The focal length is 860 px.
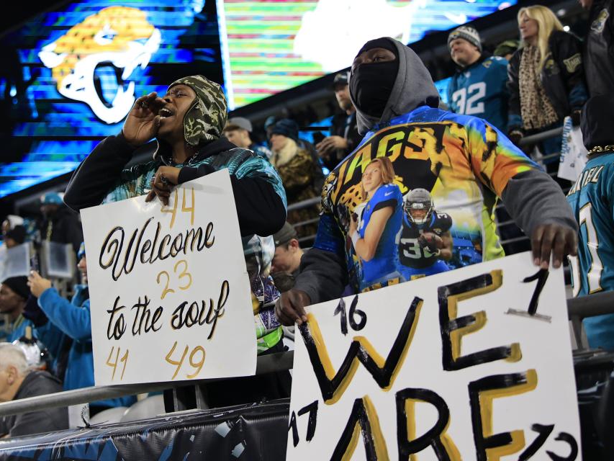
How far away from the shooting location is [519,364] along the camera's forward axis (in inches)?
63.3

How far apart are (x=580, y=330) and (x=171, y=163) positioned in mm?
1431

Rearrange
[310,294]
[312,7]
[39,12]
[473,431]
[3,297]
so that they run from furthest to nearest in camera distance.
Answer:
[39,12], [312,7], [3,297], [310,294], [473,431]

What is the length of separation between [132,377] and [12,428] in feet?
5.54

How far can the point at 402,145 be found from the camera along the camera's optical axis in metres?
2.12

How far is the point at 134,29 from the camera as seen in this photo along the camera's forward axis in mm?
13560

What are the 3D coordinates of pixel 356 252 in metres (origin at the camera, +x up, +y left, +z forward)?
(-0.05, -0.12, 2.11)

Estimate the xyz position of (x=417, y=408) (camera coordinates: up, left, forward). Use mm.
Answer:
(-361, -224, 1742)

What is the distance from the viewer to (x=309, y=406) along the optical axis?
1939 mm

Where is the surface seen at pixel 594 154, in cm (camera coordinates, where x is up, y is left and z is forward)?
(28, -106, 318)

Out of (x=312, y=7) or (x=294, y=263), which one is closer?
(x=294, y=263)

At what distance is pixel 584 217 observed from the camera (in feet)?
10.0

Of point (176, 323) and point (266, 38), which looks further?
point (266, 38)

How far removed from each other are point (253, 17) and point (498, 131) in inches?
390

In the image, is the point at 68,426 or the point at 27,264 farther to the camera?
the point at 27,264

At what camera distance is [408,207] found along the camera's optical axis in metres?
2.02

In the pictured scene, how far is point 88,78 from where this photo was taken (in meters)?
13.8

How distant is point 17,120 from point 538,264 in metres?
14.1

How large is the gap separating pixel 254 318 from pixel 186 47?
36.8 ft

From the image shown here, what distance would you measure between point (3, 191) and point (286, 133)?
9284 millimetres

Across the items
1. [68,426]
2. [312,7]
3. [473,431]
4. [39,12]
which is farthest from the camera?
[39,12]

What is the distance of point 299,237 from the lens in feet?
21.9

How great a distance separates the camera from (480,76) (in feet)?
19.0
